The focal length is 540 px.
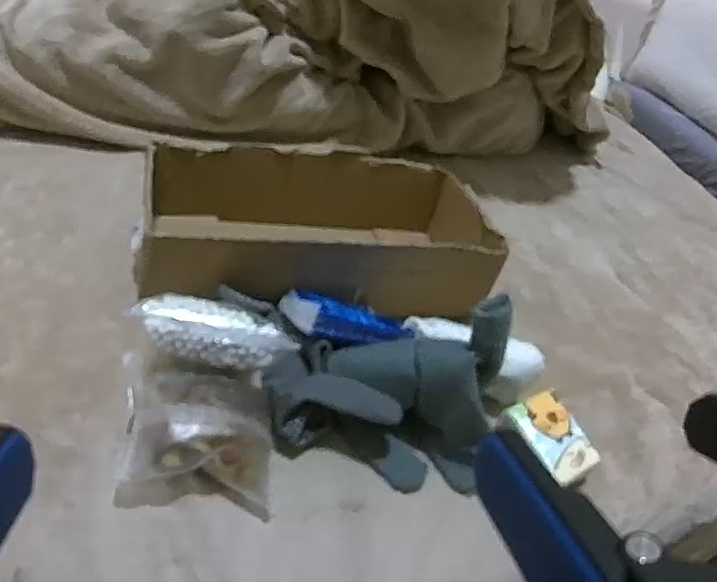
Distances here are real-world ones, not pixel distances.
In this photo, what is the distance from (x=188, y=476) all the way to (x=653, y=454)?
33.8 centimetres

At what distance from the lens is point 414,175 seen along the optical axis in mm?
454

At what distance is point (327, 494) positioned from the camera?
0.913 ft

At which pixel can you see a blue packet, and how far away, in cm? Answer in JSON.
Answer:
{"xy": [346, 323], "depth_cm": 30.3}

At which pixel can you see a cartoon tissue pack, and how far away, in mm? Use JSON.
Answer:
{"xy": [559, 436], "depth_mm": 320}

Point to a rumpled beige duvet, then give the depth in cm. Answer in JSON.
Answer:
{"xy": [212, 3], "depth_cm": 45.2}

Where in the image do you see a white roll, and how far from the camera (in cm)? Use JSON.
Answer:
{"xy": [516, 362], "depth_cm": 33.0}

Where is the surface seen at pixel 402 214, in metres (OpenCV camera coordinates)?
(0.040, -0.067, 0.473)

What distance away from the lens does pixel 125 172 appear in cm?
45.8

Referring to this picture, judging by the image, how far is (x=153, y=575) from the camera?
0.218 meters

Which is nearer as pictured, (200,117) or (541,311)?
(541,311)

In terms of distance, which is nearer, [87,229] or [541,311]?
[87,229]

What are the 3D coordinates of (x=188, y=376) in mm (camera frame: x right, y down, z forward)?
(-85, 43, 257)

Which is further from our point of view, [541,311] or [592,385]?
[541,311]

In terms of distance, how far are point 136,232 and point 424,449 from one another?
0.805 ft

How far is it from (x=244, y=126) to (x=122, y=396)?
0.344m

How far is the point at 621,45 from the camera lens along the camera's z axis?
1.452 metres

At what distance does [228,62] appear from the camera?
479 millimetres

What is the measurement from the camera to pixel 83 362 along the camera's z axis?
0.927 feet

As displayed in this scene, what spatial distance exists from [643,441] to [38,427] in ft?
1.368

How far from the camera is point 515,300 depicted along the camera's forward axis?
0.454 meters
